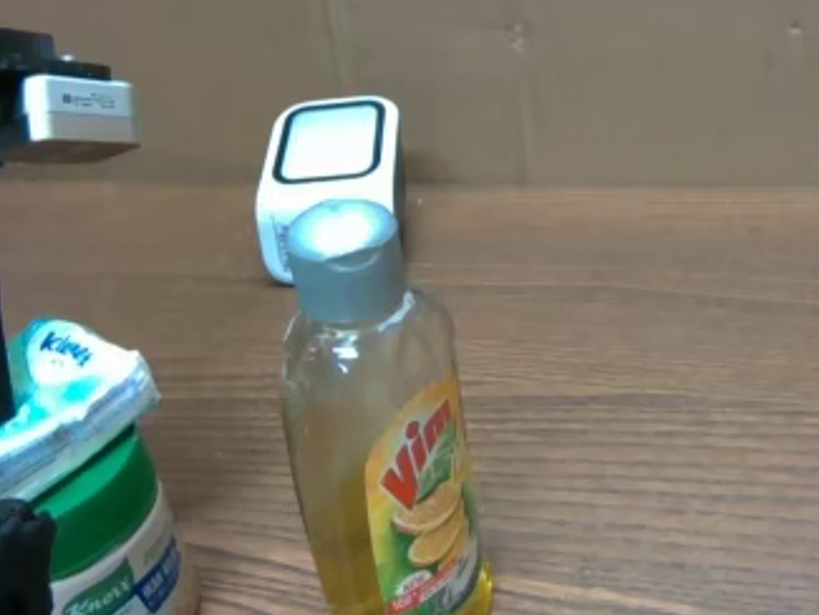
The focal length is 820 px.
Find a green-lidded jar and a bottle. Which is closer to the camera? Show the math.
Green-lidded jar: at (122, 578), depth ~ 25.8 cm
Bottle: at (374, 427), depth ~ 22.4 cm
Depths: 22.4 < 25.8
Closer to the camera: bottle
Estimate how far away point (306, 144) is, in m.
0.550
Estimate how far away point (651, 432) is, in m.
0.374
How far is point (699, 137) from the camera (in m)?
0.593
